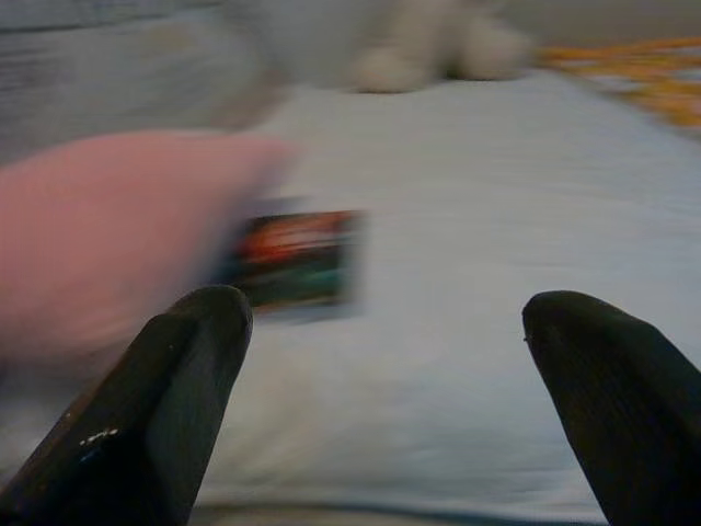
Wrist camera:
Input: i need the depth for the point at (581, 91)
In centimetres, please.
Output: roughly 95 cm
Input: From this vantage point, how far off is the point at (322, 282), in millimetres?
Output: roughly 433 mm
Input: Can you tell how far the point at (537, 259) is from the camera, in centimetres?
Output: roughly 44 cm
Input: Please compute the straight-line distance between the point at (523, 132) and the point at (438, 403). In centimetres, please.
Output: roughly 64 cm
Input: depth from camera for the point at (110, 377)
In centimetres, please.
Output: roughly 6 cm
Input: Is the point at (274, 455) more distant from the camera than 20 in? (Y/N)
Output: N
